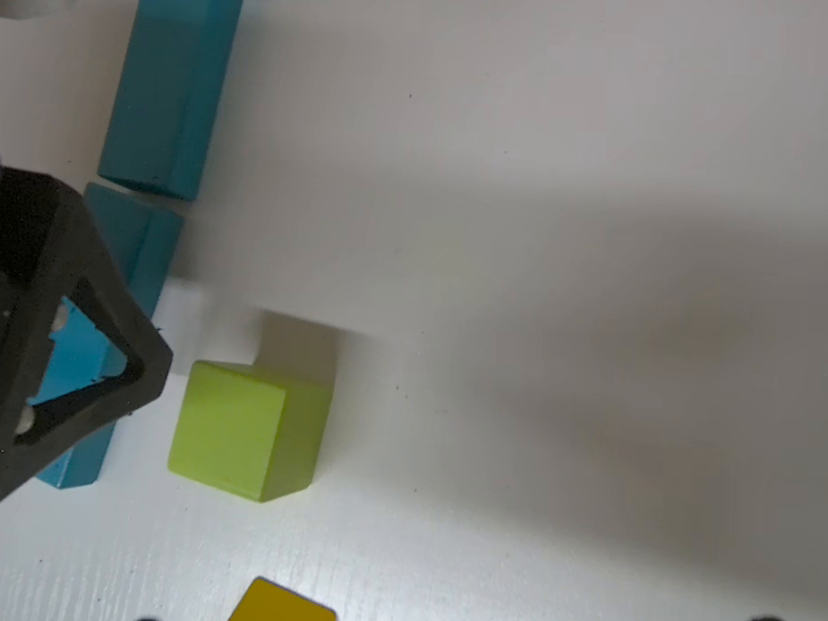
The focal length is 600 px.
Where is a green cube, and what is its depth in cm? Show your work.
Position in the image: (251, 421)
Endpoints: (180, 414), (319, 450)
Span in pixels = √((319 - 180)² + (450 - 414)²) = 144 px
Physical span ≈ 4.0 cm
Distance from the camera = focal length · physical span / span in pixels = 600 · 4.0 / 144 = 16.7 cm
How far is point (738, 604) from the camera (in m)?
0.159
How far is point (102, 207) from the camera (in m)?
0.198
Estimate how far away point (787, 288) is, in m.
0.165
